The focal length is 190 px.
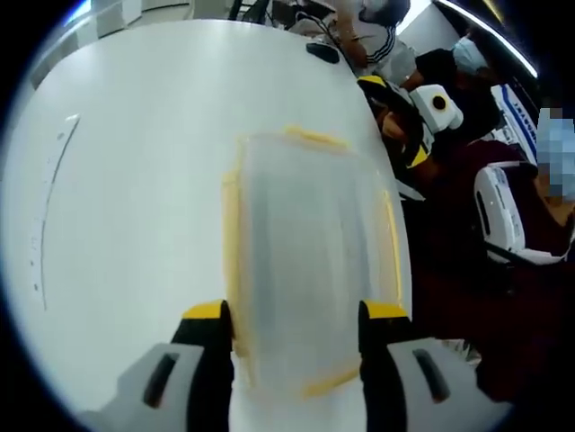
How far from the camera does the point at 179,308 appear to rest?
142 millimetres

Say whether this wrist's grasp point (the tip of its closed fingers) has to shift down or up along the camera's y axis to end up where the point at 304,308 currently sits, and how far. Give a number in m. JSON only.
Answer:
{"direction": "down", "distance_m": 0.050}

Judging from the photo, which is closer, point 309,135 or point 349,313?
point 349,313

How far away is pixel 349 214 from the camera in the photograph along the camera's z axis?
0.245 meters

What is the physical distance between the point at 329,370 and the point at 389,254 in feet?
0.613

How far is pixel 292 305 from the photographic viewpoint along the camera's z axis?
18.5cm

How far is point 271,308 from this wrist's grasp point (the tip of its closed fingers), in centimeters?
7.1

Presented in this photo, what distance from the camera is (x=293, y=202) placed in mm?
218

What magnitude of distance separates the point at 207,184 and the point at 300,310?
167mm

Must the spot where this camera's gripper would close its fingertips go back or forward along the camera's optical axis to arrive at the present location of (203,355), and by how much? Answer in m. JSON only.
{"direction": "back", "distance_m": 0.070}

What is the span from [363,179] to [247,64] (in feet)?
0.976

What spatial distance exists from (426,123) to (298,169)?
224 mm

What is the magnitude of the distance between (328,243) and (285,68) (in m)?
0.337

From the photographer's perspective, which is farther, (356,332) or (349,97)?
(349,97)

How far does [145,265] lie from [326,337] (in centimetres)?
21.3

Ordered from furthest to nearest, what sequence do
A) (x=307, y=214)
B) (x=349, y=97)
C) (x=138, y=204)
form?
(x=349, y=97), (x=307, y=214), (x=138, y=204)

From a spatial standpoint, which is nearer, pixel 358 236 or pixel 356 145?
pixel 358 236

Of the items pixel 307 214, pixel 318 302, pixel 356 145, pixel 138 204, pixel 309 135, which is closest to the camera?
pixel 138 204

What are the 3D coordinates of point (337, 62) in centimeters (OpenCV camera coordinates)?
(12.5, -42.4, 39.0)

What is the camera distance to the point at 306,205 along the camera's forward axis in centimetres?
22.4

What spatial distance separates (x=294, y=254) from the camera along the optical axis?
0.202m

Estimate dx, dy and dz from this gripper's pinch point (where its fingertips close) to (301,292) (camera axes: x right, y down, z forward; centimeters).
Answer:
(1.2, 3.3, 6.8)

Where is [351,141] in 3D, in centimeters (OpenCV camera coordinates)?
(10.0, -12.3, 29.1)

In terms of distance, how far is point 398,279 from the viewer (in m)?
0.249

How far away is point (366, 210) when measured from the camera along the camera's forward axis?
260 mm

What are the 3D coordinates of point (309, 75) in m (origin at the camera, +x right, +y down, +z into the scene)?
(0.036, -0.290, 0.315)

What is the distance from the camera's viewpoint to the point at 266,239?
19.5 centimetres
